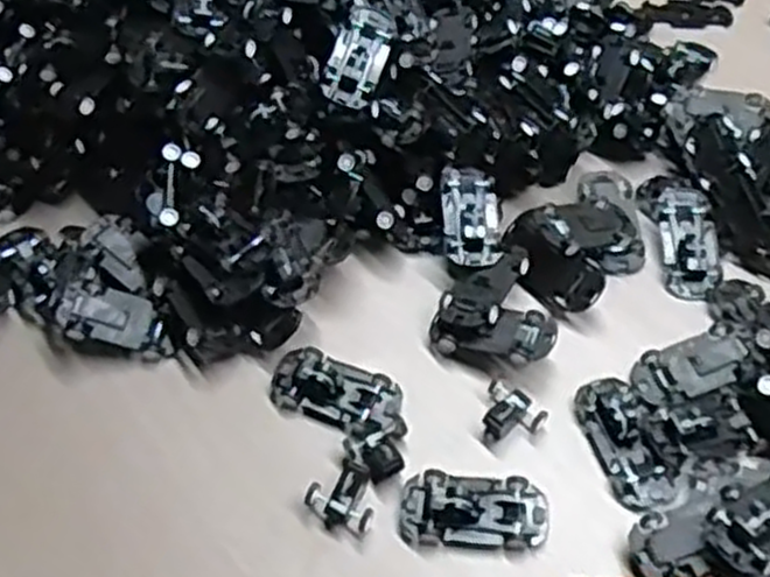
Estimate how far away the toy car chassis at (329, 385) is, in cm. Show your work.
Edge pixels: (271, 379), (405, 427)
Real span ≈ 7.2 cm
Apparent span = √((405 - 271)² + (427 - 379)²) = 142 px
Focal length ≈ 910 px
Distance = focal length · real span / apparent span = 910 · 7.2 / 142 = 46.1 cm
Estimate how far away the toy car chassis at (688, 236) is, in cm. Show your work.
Edge pixels: (681, 186), (697, 301)
Real span ≈ 6.6 cm
Apparent span = √((697 - 681)² + (301 - 186)²) = 116 px
Distance = focal length · real span / apparent span = 910 · 6.6 / 116 = 51.8 cm
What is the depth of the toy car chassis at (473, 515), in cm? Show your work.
Edge pixels: (399, 506), (548, 513)
Real span ≈ 6.8 cm
Apparent span = √((548 - 399)² + (513 - 506)²) = 149 px
Distance = focal length · real span / apparent span = 910 · 6.8 / 149 = 41.5 cm
